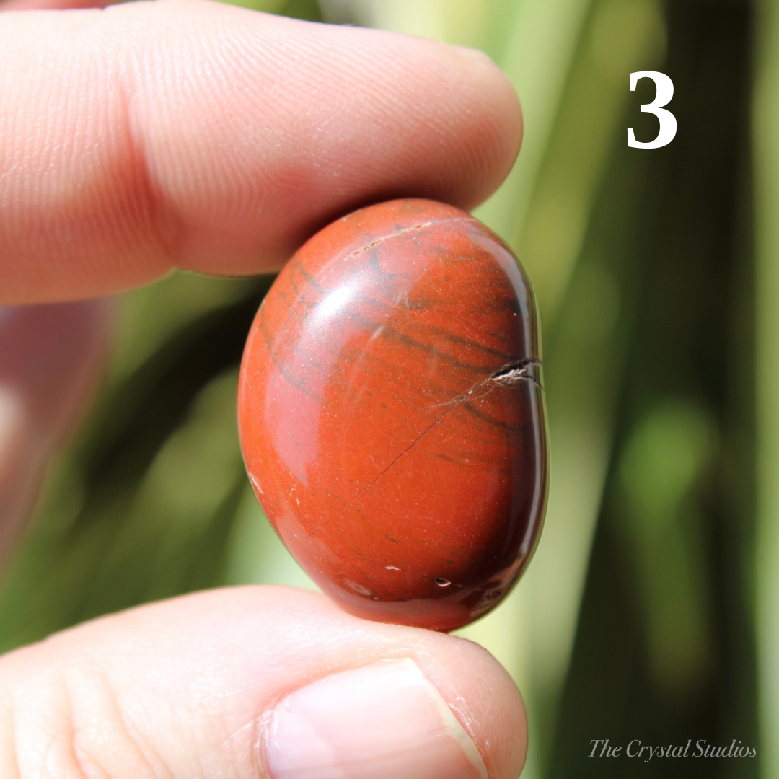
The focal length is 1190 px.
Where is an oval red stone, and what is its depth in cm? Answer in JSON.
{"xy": [400, 415], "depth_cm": 8.0}
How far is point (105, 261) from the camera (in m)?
0.101
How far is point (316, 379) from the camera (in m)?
0.081
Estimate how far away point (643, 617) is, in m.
0.115
